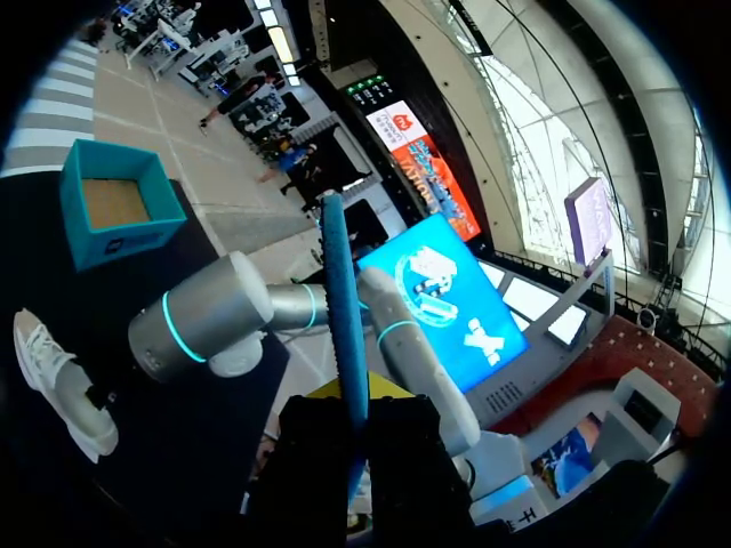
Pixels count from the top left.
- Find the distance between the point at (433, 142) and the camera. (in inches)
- Approximately 263.8 in.
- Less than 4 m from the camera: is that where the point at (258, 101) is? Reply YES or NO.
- NO.
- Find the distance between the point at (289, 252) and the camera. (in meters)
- Approximately 4.408 m.
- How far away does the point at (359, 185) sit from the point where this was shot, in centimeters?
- Approximately 743.1 cm.
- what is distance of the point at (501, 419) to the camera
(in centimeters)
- Approximately 186.1 cm.
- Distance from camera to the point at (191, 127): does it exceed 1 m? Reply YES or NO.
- YES.
